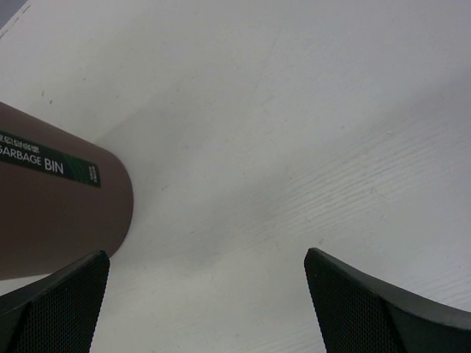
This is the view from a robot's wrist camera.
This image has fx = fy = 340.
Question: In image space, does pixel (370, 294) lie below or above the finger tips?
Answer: Below

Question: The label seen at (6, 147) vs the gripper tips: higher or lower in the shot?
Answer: Higher

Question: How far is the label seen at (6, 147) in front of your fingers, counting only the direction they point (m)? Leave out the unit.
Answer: 0.120

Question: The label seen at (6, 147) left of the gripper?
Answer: Yep

